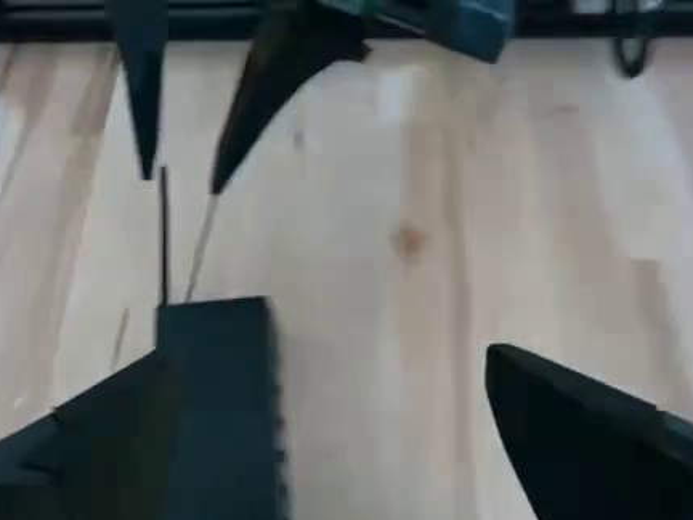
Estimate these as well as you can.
[request] gripper pushed 44 cm where it points... still short of the long black bar at (77, 29)? Return a boolean.
[reply] false
[request] In the image from the wrist camera, what shift lines the gripper up on the long black bar at (77, 29)?
[reply] left by 16.8 cm, up by 10.0 cm
